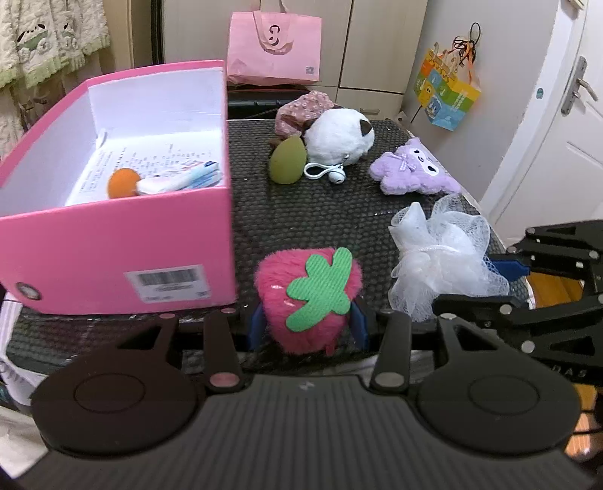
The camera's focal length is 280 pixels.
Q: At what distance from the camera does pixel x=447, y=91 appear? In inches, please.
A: 29 in
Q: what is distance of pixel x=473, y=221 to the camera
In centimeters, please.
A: 17 cm
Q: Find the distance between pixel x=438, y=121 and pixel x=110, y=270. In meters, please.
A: 0.99 m
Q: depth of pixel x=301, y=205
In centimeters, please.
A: 29 cm
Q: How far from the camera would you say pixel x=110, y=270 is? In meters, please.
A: 0.14 m
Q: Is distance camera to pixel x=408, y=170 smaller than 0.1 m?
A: no
